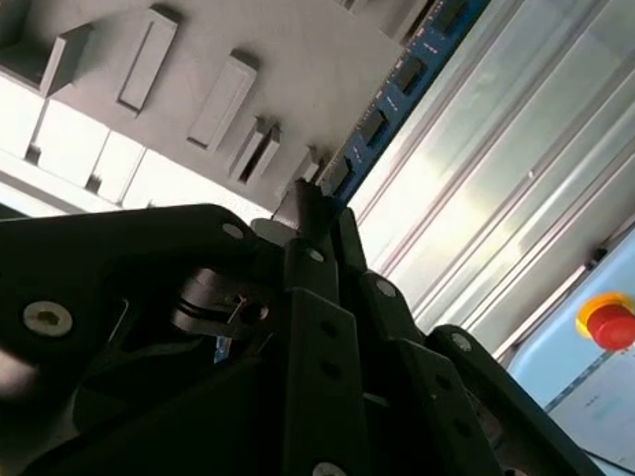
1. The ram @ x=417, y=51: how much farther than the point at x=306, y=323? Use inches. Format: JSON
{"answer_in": 2.7}
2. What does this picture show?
A black robot gripper is at a blue circuit board with dark chips, beside a grey slotted fixture and a ridged metal surface, with a red button off to the right.
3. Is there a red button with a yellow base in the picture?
Yes, there is a red button on a yellow base at the right side.
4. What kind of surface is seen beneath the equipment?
A ridged, silvery metal surface
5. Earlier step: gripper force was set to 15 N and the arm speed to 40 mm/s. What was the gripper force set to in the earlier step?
15 N
